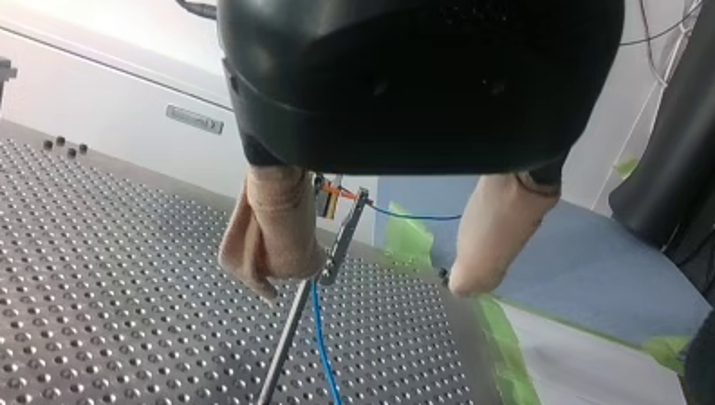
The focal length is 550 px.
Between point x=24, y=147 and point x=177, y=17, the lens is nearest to point x=24, y=147.
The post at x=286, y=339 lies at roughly 35cm from the camera.
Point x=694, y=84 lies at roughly 111cm from the camera.
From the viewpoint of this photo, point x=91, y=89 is 115cm away.
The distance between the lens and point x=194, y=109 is 116cm.
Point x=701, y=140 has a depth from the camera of 109cm.
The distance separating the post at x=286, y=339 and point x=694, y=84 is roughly 110cm.
